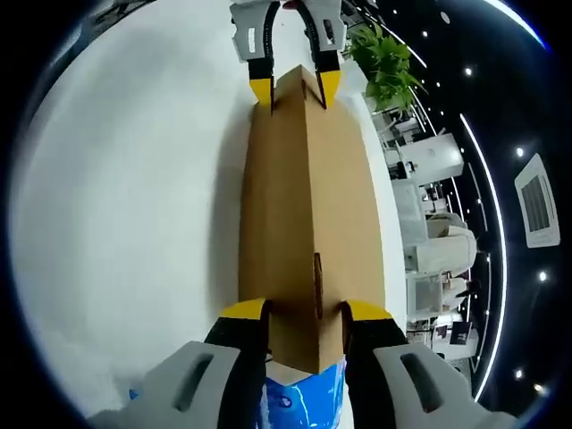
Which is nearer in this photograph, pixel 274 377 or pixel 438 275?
pixel 274 377

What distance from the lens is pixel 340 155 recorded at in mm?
164

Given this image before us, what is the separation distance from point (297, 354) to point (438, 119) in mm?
7305

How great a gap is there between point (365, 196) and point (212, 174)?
156mm

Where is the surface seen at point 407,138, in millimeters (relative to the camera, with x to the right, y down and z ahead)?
(3690, -2642, 5173)

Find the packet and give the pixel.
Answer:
(304, 399)

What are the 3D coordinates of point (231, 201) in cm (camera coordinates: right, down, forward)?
(-6.6, -1.6, 17.9)

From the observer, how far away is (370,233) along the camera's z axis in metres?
0.176

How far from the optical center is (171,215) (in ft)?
0.422

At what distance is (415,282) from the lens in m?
1.601

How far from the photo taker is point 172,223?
129 millimetres

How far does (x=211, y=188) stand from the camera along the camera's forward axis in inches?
6.44

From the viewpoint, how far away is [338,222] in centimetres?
13.2

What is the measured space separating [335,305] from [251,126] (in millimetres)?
217

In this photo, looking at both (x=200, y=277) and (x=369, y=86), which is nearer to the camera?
(x=200, y=277)

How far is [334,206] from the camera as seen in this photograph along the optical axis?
0.134 meters

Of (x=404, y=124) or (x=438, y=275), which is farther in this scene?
(x=404, y=124)

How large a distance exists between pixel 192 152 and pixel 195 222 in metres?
0.069
